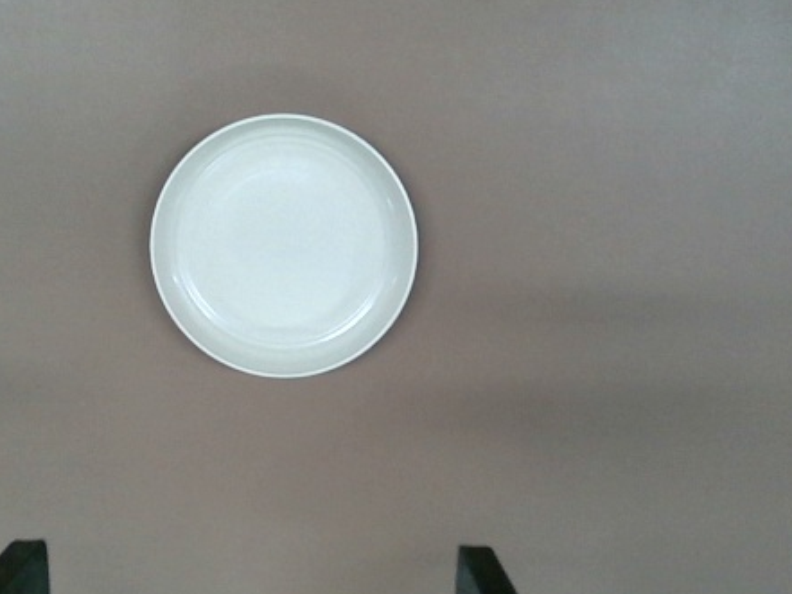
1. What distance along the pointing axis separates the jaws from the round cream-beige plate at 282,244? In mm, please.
approx. 381 mm
